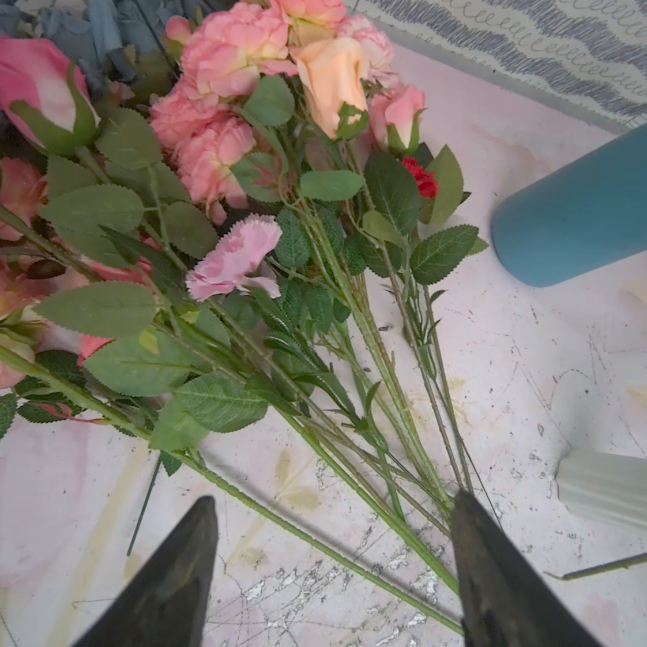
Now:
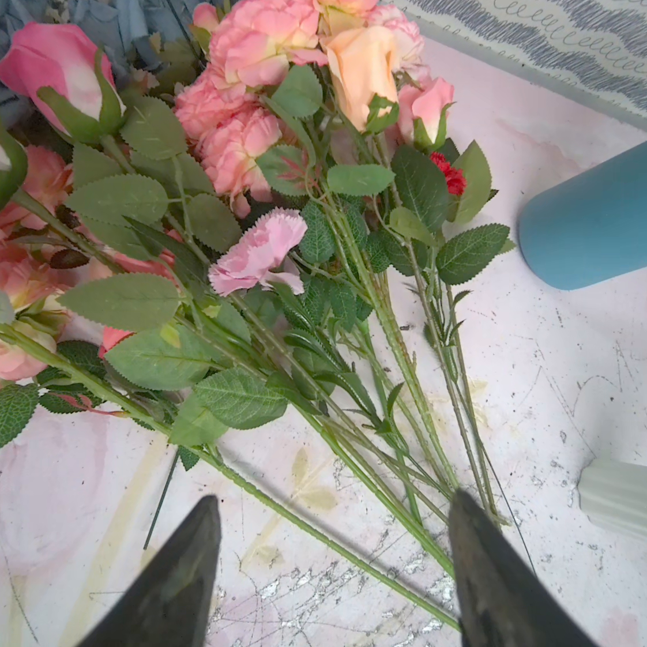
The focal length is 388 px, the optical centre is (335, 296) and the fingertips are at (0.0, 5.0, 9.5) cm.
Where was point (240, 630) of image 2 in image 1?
[226, 632]
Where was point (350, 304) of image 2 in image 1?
[327, 306]
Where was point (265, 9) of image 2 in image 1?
[235, 22]
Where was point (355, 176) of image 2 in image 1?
[327, 182]
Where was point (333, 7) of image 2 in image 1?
[303, 19]
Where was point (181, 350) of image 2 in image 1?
[161, 356]
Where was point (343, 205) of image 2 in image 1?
[318, 210]
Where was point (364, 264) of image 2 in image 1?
[341, 267]
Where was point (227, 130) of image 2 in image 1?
[201, 139]
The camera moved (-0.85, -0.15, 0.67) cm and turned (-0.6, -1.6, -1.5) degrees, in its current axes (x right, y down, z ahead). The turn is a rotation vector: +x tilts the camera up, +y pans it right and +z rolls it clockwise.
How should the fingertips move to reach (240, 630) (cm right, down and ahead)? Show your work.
Same point in image 1: (226, 632)
Lens distortion: small
Corrected for the turn = (226, 632) rotated by (0.6, 1.6, 1.5) degrees = (230, 620)
Shift in x = 230 − 240 = -10 px
Pixels from centre = 230 − 335 = -105 px
Depth = (focal length × move right − pixels from centre × move ahead) ÷ shift = (388 × (-0.85) − (-105) × 0.67) ÷ (-10) = (-329.8 − (-70.35)) ÷ (-10) = -259.45 ÷ (-10) = 25.9 cm
Right of the camera ≈ -6.3 cm
Down from the camera ≈ 20.9 cm
From the fingertips = (right, down, depth) − fingertips = (-6.3, 20.9, 25.9) − (0.0, 5.0, 9.5) = (-6.3, 15.9, 16.4) cm
If I closed now, would that point be between the fingertips? no
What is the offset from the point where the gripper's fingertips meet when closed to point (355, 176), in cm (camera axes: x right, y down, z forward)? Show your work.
Same point in image 1: (327, 182)
Lens distortion: small
Corrected for the turn = (327, 182) rotated by (0.6, 1.6, 1.5) degrees = (341, 178)
Shift in x = 341 − 355 = -14 px
Pixels from centre = 341 − 335 = 6 px
Depth = (focal length × move right − pixels from centre × move ahead) ÷ shift = (388 × (-0.85) − 6 × 0.67) ÷ (-14) = (-329.8 − 4.02) ÷ (-14) = -333.82 ÷ (-14) = 23.8 cm
Right of the camera ≈ 1.3 cm
Down from the camera ≈ -6.9 cm
From the fingertips = (right, down, depth) − fingertips = (1.3, -6.9, 23.8) − (0.0, 5.0, 9.5) = (1.3, -11.9, 14.3) cm
If I closed now, would that point be between the fingertips? no
